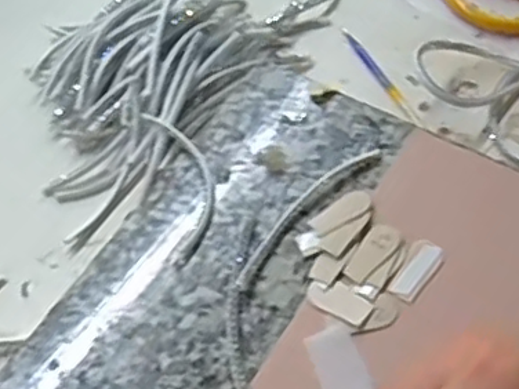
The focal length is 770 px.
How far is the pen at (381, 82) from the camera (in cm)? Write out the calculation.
Opposite edges: (343, 30), (417, 124)
True size across the line of sight ≈ 8.3 cm
Size in the image = √((417 − 343)² + (124 − 30)²) = 120 px
Distance = focal length × true size / size in the image = 770 × 8.3 / 120 = 53.3 cm
